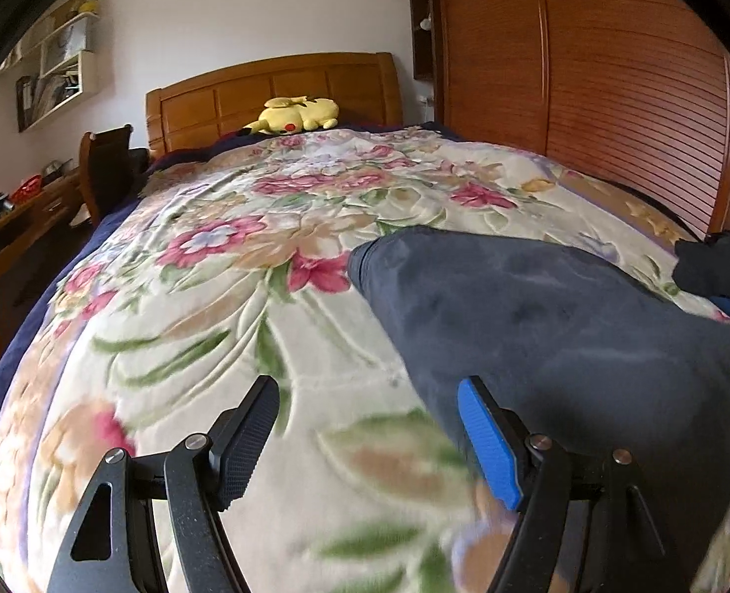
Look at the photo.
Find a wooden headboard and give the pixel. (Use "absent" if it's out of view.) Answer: column 275, row 90
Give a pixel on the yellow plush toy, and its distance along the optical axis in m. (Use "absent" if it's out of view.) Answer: column 297, row 115, 1.242m
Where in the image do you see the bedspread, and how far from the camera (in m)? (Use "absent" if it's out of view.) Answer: column 227, row 318, 0.302m
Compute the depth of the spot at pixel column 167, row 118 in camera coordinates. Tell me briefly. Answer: The range from the camera to the spot at pixel column 167, row 118 is 1.159m.
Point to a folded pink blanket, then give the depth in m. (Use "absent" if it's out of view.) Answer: absent
